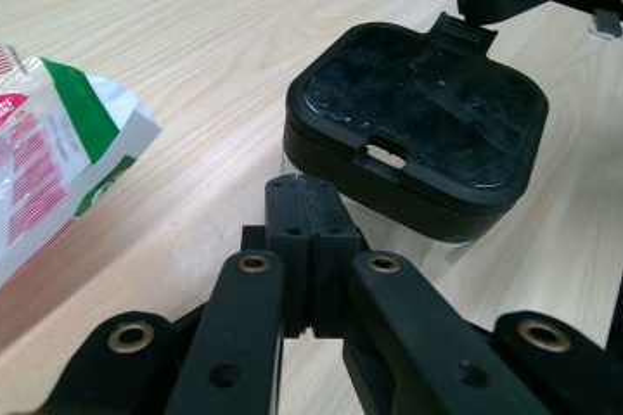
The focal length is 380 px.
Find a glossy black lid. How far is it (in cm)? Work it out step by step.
Position in the image: (414, 104)
Opposite edges: (313, 61), (531, 170)
Span in pixels = √((531 - 313)² + (170 - 61)²) = 244 px
Real span ≈ 7.3 cm
Distance from the camera = focal length · real span / span in pixels = 380 · 7.3 / 244 = 11.4 cm
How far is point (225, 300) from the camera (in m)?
0.07
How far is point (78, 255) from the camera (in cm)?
17.5
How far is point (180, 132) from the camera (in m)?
0.23
